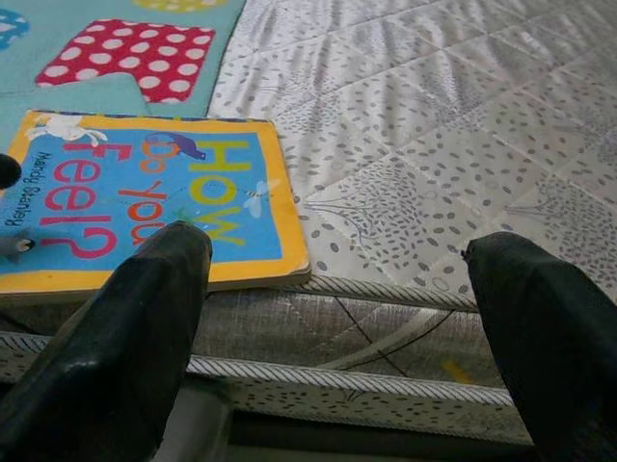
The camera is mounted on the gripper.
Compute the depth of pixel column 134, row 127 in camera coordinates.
The z-distance from the camera to pixel column 134, row 127 is 0.307 metres.

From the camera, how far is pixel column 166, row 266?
Seen from the camera, pixel column 166, row 266 lies at a depth of 0.072 metres.

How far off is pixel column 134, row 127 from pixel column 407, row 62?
In the real scene, pixel column 407, row 62 and pixel column 134, row 127 are separated by 0.303 metres, point to point.

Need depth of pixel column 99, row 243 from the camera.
As far as I can tell, pixel column 99, row 243 is 0.234 metres from the camera.

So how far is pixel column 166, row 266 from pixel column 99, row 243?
Measured point to point, pixel column 166, row 266 and pixel column 99, row 243 are 0.190 metres apart.

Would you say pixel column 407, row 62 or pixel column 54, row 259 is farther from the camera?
Of pixel column 407, row 62 and pixel column 54, row 259, the one with the larger depth is pixel column 407, row 62.

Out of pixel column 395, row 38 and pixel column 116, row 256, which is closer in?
For pixel column 395, row 38 versus pixel column 116, row 256, closer to the camera is pixel column 116, row 256.

